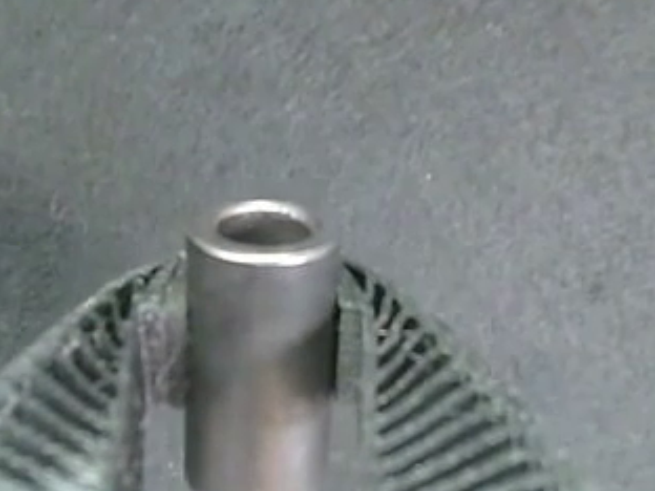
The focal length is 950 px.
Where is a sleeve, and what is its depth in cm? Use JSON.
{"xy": [259, 380], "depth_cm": 11.8}
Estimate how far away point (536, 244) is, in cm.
19.1
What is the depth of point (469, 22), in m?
0.19
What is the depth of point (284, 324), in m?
0.12
